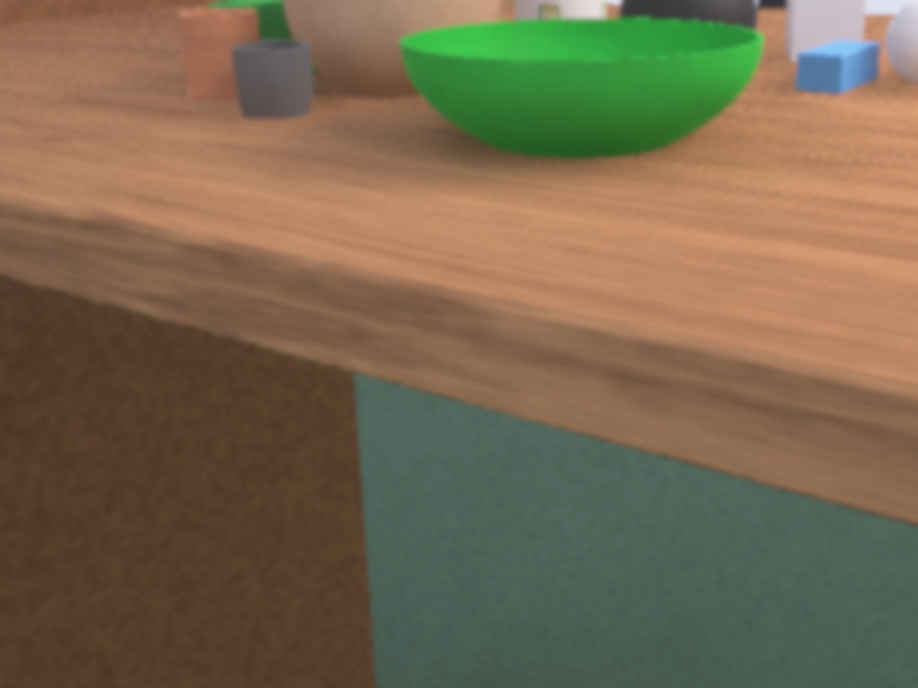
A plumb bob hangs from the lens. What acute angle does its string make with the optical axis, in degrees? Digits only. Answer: 68
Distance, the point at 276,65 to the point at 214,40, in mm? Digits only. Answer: 64
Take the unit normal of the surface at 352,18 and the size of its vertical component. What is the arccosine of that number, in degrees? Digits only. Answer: 83
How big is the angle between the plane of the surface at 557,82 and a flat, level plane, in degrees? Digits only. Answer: 77
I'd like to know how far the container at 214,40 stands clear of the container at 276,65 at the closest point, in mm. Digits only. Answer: 29
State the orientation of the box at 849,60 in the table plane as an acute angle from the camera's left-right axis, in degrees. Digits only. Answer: 52
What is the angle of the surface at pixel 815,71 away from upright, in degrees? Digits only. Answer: 0
